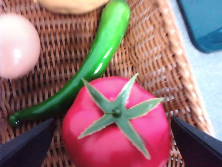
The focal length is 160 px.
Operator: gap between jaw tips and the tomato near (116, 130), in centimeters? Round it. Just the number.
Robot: 3
